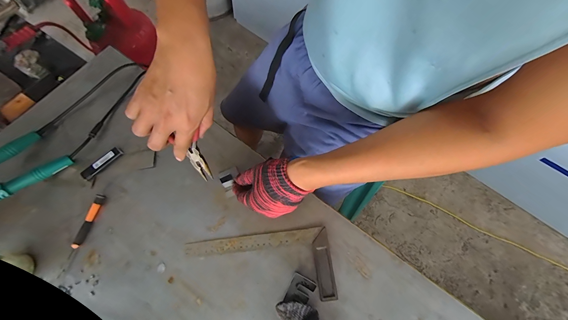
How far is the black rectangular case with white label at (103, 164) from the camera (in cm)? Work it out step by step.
Edges: (83, 178), (120, 148)
Actual size across the line of sight ≈ 9.5 cm
Apparent size = √((120 − 83)² + (178 − 148)²) = 48 px
Focal length ≈ 240 px
Distance from the camera = focal length × actual size / apparent size = 240 × 9.5 / 48 = 47.5 cm
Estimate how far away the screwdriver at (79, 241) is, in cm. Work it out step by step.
Edges: (103, 194), (58, 277)
Actual size across the line of sight ≈ 16.9 cm
Apparent size = √((103 − 58)² + (277 − 194)²) = 94 px
Distance from the camera = focal length × actual size / apparent size = 240 × 16.9 / 94 = 43.1 cm
